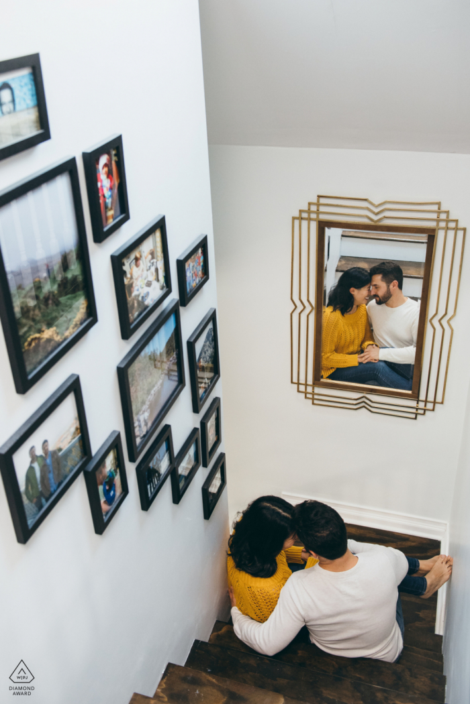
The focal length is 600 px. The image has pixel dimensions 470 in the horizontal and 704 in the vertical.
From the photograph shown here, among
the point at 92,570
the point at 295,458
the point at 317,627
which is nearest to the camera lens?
the point at 92,570

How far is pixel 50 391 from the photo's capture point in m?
1.42

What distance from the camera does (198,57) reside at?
7.07ft

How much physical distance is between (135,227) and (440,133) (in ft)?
5.81

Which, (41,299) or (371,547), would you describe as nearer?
(41,299)

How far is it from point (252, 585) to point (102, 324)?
5.26ft

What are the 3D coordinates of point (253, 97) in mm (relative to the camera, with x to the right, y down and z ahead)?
(86, -1193, 2812)

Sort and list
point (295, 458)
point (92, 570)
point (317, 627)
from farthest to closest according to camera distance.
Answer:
1. point (295, 458)
2. point (317, 627)
3. point (92, 570)

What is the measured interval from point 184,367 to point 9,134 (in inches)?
49.6

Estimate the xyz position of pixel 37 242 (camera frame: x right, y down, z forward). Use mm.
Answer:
(-421, -235, 1285)

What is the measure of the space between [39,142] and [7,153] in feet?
0.39

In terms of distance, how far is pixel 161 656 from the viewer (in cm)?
240

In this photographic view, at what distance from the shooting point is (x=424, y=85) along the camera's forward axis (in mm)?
2506

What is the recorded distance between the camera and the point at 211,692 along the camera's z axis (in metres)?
2.38

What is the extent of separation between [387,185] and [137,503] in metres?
2.09

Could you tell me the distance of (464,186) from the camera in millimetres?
3012

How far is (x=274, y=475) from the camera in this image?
4199 millimetres

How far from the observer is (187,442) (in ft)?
8.03

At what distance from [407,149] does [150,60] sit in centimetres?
168

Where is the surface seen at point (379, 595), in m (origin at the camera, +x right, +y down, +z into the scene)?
(0.58, 0.98, 2.41)

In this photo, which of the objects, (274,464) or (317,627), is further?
(274,464)

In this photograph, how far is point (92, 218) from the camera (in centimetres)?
151

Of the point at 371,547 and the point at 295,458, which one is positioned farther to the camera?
the point at 295,458
